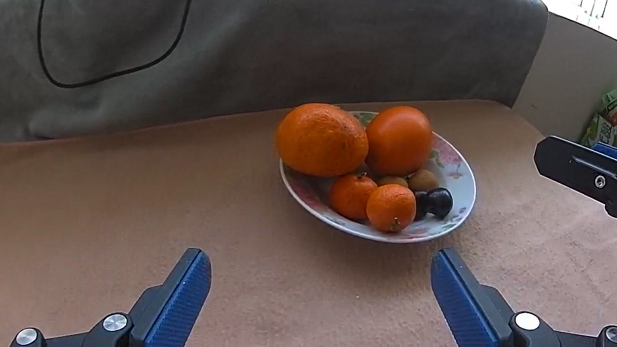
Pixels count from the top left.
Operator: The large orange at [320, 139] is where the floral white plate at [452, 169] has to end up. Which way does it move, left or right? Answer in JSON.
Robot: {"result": "left"}
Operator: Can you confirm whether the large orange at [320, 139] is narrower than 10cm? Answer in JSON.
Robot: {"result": true}
